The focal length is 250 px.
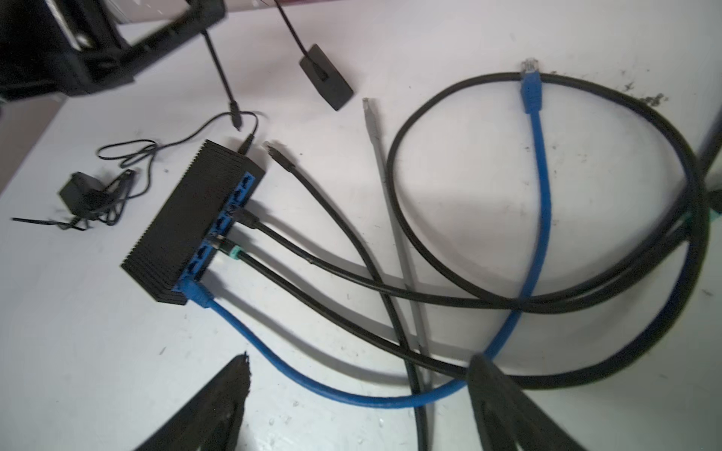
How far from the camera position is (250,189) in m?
0.256

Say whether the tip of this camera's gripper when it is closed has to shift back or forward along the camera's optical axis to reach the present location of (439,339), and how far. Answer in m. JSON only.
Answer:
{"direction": "forward", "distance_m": 0.080}

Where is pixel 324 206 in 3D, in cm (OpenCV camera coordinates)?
(-3.1, -1.2, 22.6)

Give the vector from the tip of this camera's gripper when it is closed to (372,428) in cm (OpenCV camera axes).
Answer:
(1.0, 7.7, 7.3)

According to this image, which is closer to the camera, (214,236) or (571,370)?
(571,370)

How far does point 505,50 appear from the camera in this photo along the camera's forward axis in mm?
237

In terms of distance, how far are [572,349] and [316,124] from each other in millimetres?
268

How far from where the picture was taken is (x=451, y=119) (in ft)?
0.745

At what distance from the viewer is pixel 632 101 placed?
0.604 feet

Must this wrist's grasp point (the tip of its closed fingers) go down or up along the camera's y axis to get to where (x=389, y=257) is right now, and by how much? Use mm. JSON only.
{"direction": "up", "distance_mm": 24}

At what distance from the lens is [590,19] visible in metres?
0.224

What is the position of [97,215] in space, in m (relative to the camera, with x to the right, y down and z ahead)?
(-0.311, -0.008, 0.300)

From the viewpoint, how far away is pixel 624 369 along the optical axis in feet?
0.475

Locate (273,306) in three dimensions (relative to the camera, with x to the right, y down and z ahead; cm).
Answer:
(-7.2, 6.7, 21.3)

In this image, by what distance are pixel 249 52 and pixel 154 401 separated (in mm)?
381

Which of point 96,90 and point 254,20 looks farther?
point 254,20

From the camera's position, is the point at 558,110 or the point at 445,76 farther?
the point at 445,76

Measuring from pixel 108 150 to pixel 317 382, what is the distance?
421mm

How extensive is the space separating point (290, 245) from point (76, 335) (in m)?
0.254

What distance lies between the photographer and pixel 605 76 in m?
0.203

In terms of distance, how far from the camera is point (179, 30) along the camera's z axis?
0.450 feet

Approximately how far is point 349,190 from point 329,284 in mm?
79

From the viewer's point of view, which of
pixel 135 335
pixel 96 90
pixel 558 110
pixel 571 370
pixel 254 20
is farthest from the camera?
pixel 254 20

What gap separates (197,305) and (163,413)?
0.080 metres

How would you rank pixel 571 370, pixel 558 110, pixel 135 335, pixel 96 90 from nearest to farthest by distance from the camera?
pixel 96 90, pixel 571 370, pixel 558 110, pixel 135 335

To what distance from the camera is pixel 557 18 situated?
23.3cm

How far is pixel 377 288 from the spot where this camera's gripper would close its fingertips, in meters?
0.093
